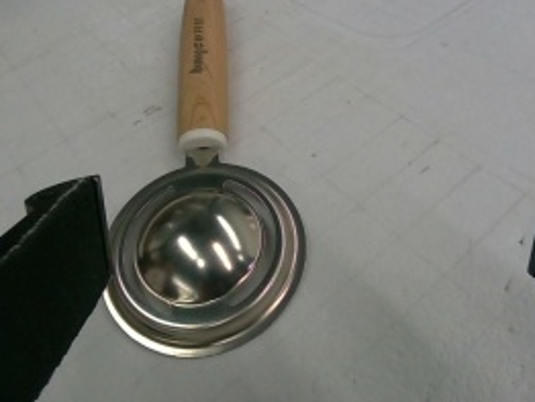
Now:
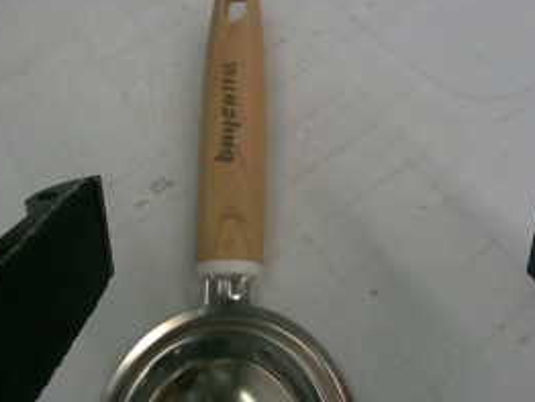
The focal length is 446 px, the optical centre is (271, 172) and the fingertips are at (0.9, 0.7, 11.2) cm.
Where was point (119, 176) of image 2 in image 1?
[120, 108]
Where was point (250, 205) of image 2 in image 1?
[216, 97]
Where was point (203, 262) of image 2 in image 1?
[182, 135]
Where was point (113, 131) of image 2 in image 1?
[114, 83]
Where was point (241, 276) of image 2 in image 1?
[211, 149]
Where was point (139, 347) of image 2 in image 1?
[133, 196]
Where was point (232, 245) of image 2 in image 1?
[203, 120]
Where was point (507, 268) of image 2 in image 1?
[412, 129]
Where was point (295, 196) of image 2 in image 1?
[252, 106]
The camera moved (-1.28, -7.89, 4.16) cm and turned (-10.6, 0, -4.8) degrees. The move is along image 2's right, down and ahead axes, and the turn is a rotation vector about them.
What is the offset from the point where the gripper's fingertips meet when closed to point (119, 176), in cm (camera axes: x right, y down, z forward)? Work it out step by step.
In image 1: (120, 108)
Lens distortion: small
Without the rotation = (120, 108) rotated by (10.6, 0, 4.8) degrees = (122, 7)
Shift in y = 7 − 176 = -169 px
Pixels from centre = 7 − 172 = -165 px
Depth = (focal length × move down − pixels from centre × move ahead) ÷ shift = (446 × (-7.89) − (-165) × 4.16) ÷ (-169) = (-3518.94 − (-686.4)) ÷ (-169) = -2832.54 ÷ (-169) = 16.8 cm
Right of the camera = (x − centre x) × depth ÷ focal length = (119 − 271) × 16.8 ÷ 446 = -5.7 cm
Down from the camera = (y − centre y) × depth ÷ focal length = (176 − 172) × 16.8 ÷ 446 = 0.2 cm
From the fingertips = (right, down, depth) − fingertips = (-5.7, 0.2, 16.8) − (0.9, 0.7, 11.2) = (-6.6, -0.5, 5.6) cm
If I closed now, would that point be between the fingertips? no
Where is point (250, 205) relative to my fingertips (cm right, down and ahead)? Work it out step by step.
In image 1: (216, 97)
Lens distortion: small
Without the rotation = (216, 97) rotated by (10.6, 0, 4.8) degrees = (224, 4)
Shift in y = 4 − 205 = -201 px
Pixels from centre = 4 − 172 = -168 px
Depth = (focal length × move down − pixels from centre × move ahead) ÷ shift = (446 × (-7.89) − (-168) × 4.16) ÷ (-201) = (-3518.94 − (-698.88)) ÷ (-201) = -2820.06 ÷ (-201) = 14.0 cm
Right of the camera = (x − centre x) × depth ÷ focal length = (250 − 271) × 14.0 ÷ 446 = -0.7 cm
Down from the camera = (y − centre y) × depth ÷ focal length = (205 − 172) × 14.0 ÷ 446 = 1.0 cm
From the fingertips = (right, down, depth) − fingertips = (-0.7, 1.0, 14.0) − (0.9, 0.7, 11.2) = (-1.6, 0.3, 2.8) cm
If I closed now, would that point be between the fingertips? no
